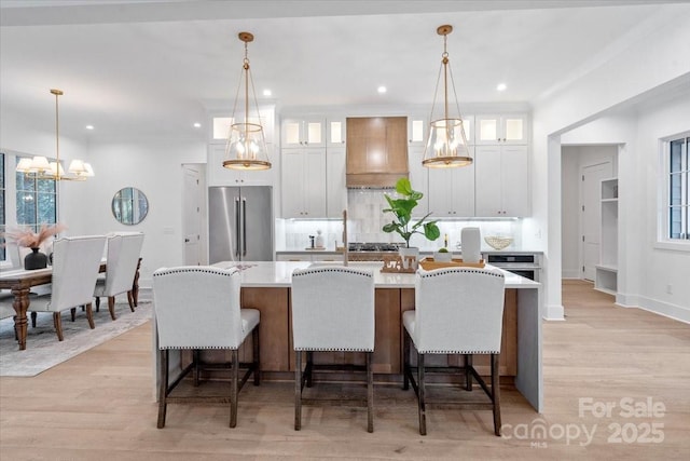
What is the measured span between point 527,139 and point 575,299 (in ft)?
9.08

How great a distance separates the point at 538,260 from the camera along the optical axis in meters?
4.87

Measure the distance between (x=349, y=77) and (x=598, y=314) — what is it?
4545 millimetres

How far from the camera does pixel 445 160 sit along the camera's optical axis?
290 centimetres

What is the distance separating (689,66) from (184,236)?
716 cm

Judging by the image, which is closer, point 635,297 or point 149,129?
point 635,297

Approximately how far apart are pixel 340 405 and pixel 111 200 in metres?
6.59

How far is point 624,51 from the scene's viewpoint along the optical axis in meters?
3.38

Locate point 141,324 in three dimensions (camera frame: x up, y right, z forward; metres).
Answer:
(-1.17, -2.54, 4.58)

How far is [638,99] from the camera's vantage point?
3.31m

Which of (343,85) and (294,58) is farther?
(343,85)

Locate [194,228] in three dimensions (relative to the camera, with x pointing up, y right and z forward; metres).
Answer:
(0.04, -3.07, 7.48)

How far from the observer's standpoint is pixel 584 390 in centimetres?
278

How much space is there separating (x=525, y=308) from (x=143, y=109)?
5526mm

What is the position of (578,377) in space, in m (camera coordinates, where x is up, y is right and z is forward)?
(-1.21, 1.92, 3.01)

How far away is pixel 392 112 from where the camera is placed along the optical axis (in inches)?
207

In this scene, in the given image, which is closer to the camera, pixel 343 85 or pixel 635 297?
pixel 343 85

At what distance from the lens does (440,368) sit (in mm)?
2635

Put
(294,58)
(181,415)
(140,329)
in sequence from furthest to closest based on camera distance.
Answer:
(140,329)
(294,58)
(181,415)

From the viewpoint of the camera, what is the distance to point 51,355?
355 centimetres

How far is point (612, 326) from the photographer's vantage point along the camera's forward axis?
14.5 ft

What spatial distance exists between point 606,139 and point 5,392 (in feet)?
24.3

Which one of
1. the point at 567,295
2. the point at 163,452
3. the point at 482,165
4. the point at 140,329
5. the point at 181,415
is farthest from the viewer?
the point at 567,295
